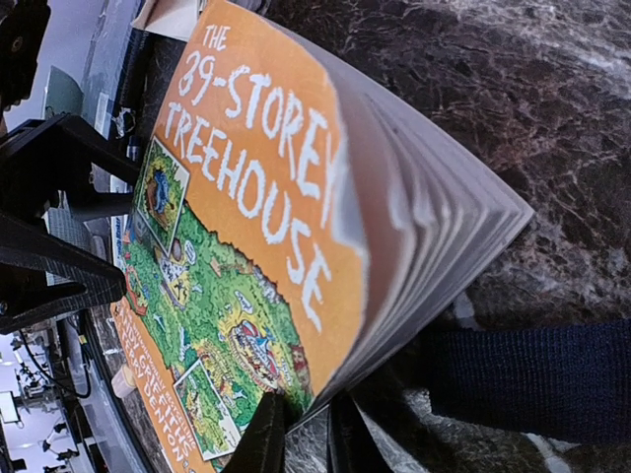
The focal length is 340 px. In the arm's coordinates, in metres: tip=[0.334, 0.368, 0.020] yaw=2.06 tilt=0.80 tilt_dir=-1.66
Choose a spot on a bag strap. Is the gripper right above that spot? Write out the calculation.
Bag strap: pixel (557, 383)
Going straight down, the gripper lands at: (334, 392)
Gap right in the image: about 0.066 m
Gap up in the image: about 0.022 m
Image right, in the arm's axes = (cos(yaw), sin(yaw)) = (cos(2.06), sin(2.06)) = (-0.470, 0.883)
Image up, in the arm's axes = (-sin(yaw), cos(yaw)) = (-0.883, -0.470)
Move = gap right * image right + gap up * image up = 0.066 * (-0.470, 0.883) + 0.022 * (-0.883, -0.470) = (-0.050, 0.048) m
Target = tip + move = (0.334, 0.368) + (-0.050, 0.048) = (0.284, 0.416) m
Distance to move = sqrt((-0.050)^2 + 0.048^2) = 0.069 m
Lined up (within 0.02 m)? 0.069 >= 0.02, so no
